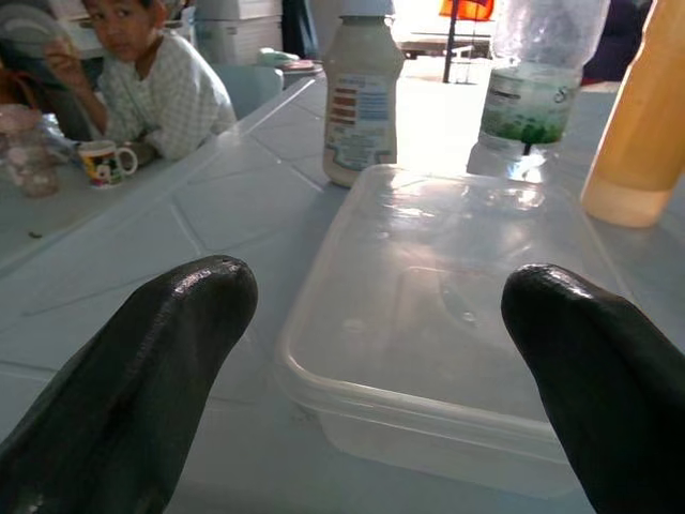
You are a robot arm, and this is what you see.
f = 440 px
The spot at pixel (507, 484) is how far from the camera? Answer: Close to 14.1 centimeters.
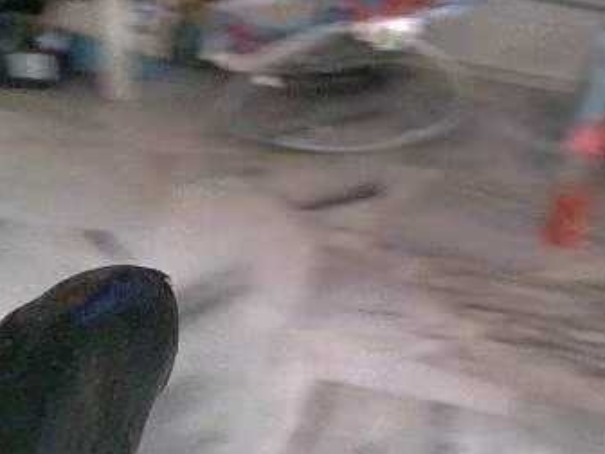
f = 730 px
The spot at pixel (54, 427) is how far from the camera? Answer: Close to 6.8 centimeters.
